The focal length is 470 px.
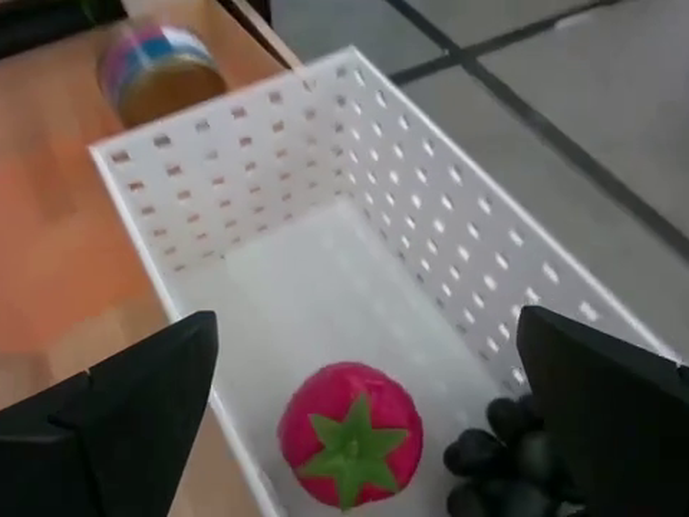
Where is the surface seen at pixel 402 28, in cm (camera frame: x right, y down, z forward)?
(23.6, -94.0, 189.3)

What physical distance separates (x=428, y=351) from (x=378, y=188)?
0.335ft

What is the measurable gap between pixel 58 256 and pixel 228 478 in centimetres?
19.1

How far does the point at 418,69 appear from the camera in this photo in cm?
175.3

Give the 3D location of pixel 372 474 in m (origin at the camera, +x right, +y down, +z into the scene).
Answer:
(0.011, 0.086, 0.186)

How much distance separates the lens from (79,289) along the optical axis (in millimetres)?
300

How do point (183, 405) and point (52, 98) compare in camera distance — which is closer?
point (183, 405)

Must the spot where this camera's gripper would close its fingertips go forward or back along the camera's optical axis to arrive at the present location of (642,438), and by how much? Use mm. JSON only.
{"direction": "back", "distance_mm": 37}

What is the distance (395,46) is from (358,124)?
1.740m

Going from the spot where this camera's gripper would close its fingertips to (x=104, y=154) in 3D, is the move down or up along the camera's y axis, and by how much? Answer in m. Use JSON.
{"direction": "up", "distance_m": 0.063}

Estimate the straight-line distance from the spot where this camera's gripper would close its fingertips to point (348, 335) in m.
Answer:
0.177

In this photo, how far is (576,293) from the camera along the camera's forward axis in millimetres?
181

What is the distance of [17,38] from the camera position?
1.345 feet

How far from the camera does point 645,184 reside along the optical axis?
1.479m

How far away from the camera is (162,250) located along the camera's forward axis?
0.896ft

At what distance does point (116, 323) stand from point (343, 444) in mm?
177

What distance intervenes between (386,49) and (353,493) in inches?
73.80

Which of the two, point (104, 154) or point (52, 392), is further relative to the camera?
point (104, 154)

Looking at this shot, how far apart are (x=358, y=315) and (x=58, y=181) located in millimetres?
250

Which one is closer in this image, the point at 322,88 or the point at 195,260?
the point at 322,88

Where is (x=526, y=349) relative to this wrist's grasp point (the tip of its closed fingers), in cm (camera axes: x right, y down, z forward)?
(3.3, 0.3, -0.4)

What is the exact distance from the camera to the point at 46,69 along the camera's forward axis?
40.7 centimetres

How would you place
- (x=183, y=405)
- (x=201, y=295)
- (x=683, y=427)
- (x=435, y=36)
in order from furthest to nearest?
(x=435, y=36), (x=201, y=295), (x=183, y=405), (x=683, y=427)

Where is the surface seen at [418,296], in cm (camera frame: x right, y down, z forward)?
(4.7, 2.4, 29.8)

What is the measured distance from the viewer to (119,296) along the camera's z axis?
299mm

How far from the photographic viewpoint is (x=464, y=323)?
27.1cm

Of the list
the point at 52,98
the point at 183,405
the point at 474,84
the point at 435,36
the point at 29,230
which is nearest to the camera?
the point at 183,405
